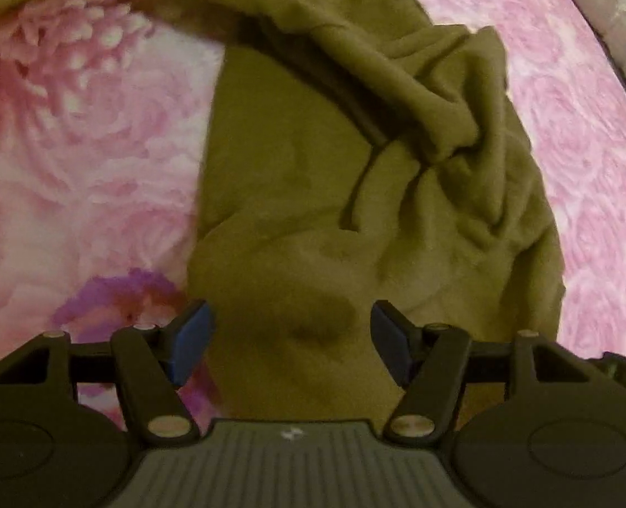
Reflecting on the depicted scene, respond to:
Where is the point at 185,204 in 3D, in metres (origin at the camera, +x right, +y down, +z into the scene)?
(-0.078, -0.029, 0.244)

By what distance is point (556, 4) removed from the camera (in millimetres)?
428

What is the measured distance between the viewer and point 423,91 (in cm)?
26.8

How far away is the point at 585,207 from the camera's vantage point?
0.339 metres

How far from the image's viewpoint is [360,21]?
0.958 feet

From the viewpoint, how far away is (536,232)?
0.301 m

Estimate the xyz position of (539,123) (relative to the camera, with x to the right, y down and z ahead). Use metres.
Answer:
(0.219, -0.119, 0.342)

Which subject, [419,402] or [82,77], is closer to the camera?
[419,402]

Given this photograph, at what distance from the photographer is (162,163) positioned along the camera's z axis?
249 mm

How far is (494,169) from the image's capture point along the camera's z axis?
27.5 centimetres

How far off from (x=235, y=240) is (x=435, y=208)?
0.136m

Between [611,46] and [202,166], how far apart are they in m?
0.636

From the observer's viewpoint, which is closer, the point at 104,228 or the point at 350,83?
the point at 104,228

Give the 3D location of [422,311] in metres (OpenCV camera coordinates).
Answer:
(0.068, 0.037, 0.252)

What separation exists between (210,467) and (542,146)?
0.384 metres

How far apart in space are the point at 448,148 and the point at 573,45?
1.106 ft

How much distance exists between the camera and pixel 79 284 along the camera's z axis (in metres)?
0.219

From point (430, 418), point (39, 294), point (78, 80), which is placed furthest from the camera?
point (78, 80)

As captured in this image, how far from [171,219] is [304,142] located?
100 millimetres

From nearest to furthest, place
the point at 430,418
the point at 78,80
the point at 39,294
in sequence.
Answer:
the point at 430,418
the point at 39,294
the point at 78,80

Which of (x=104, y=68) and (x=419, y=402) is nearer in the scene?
(x=419, y=402)

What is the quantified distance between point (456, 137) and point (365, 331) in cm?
15.1

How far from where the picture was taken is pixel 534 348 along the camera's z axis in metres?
0.089
